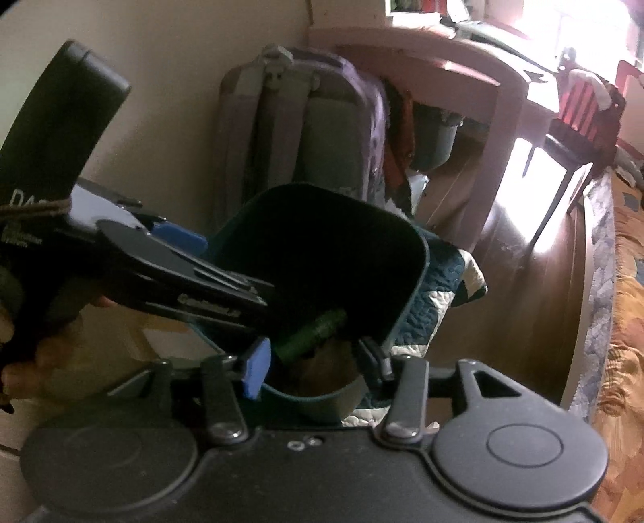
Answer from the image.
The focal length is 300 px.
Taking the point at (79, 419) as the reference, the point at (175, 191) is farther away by 49.2 centimeters.
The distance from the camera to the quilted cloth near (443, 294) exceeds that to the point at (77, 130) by 51.3 centimeters.
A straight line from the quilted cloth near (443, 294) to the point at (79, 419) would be 63.0 centimeters long.
